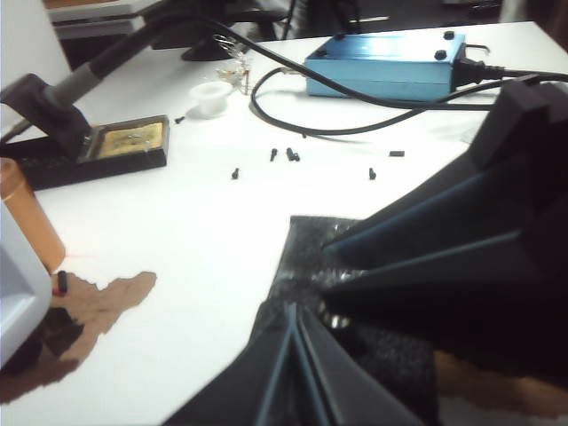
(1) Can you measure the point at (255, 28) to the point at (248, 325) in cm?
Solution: 180.8cm
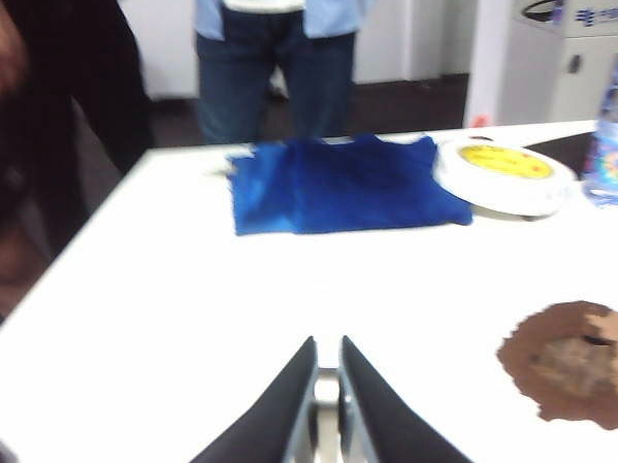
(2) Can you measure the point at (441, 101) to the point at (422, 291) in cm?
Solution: 255.4cm
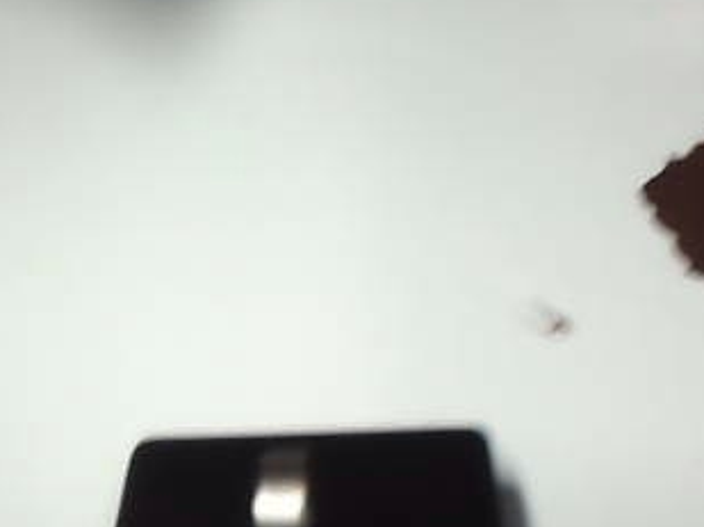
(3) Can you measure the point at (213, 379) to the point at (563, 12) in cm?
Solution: 16.1cm
